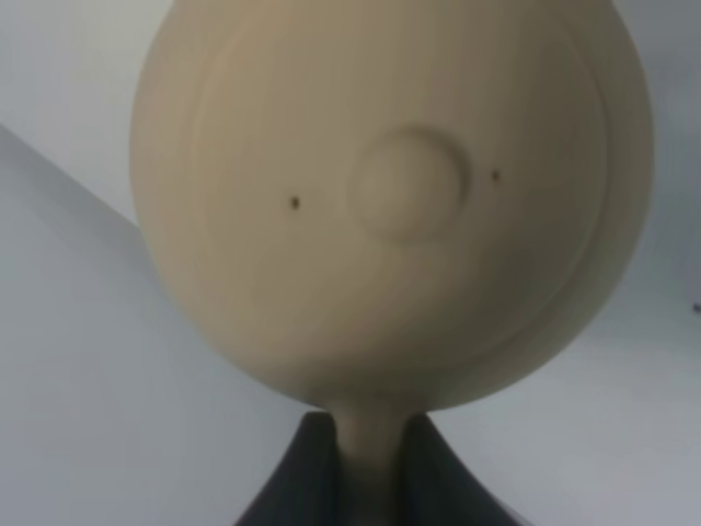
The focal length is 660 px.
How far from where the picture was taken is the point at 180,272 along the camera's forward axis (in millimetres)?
108

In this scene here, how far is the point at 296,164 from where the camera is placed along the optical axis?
0.314 ft

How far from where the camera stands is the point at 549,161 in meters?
0.10

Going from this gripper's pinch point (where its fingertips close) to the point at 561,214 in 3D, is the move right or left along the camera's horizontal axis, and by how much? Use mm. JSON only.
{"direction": "right", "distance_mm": 27}

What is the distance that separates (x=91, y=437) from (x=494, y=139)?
29.7 cm

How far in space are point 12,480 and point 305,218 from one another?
28.5 cm

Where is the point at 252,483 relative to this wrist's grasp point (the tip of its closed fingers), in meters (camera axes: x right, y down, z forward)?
(-0.056, 0.080, 0.216)

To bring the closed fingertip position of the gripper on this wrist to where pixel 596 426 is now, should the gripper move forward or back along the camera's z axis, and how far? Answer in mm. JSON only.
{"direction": "forward", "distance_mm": 122}

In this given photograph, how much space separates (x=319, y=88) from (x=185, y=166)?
0.02 metres

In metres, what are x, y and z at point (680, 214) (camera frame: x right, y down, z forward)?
(0.080, -0.013, 0.166)

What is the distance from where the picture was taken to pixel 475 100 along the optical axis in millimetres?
93

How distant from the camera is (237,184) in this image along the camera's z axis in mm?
99

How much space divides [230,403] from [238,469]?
0.03 metres

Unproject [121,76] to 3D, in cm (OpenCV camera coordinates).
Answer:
(-9.7, -7.9, 27.7)

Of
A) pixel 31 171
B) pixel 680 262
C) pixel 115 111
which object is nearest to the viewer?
pixel 680 262

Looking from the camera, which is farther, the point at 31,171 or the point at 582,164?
the point at 31,171

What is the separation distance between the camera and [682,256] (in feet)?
0.57

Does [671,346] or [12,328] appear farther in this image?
[12,328]

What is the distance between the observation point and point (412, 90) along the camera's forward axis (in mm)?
92

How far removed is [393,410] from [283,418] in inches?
10.15

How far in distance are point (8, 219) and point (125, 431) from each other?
13.5 cm

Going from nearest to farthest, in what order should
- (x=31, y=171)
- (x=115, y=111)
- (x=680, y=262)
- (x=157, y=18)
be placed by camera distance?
(x=680, y=262), (x=157, y=18), (x=115, y=111), (x=31, y=171)

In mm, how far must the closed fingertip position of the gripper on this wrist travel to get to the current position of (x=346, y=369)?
25

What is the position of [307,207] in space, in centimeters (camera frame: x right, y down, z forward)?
(-0.7, -0.9, 9.7)

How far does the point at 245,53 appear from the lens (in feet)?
0.31

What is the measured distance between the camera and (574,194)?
0.329ft
